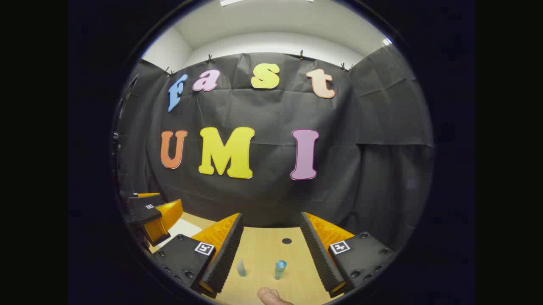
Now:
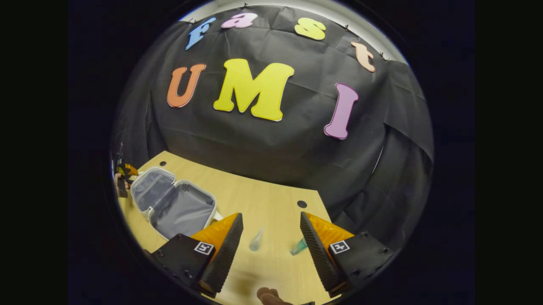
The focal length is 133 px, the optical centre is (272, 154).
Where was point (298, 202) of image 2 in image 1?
[283, 240]
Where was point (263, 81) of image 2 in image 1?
[232, 147]
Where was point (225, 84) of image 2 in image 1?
[203, 151]
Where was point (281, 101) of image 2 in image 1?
[249, 161]
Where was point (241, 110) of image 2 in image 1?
[219, 173]
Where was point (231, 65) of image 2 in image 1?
[205, 134]
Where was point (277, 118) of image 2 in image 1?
[249, 176]
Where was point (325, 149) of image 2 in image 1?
[299, 190]
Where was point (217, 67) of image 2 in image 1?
[196, 135]
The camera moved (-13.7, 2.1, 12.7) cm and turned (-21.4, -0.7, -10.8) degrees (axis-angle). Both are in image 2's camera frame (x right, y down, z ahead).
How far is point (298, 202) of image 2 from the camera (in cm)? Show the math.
Match in image 1: (283, 240)
Lens distortion: too large to triangulate
Depth by eye ≈ 62.6 cm
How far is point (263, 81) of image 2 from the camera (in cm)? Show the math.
Match in image 1: (232, 147)
Lens distortion: too large to triangulate
Depth by eye ≈ 50.9 cm
